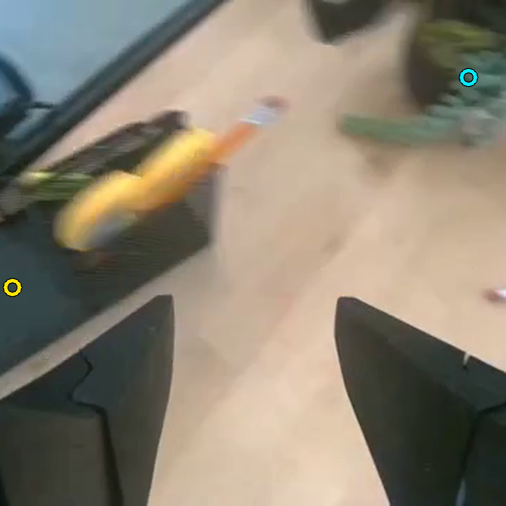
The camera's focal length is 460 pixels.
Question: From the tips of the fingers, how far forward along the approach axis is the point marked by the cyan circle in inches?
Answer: About 11.0 inches

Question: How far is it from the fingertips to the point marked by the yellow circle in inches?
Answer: About 10.4 inches

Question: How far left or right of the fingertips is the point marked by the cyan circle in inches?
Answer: Right: 7.4 inches

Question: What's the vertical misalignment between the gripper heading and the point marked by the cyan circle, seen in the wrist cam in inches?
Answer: Up: 2.3 inches

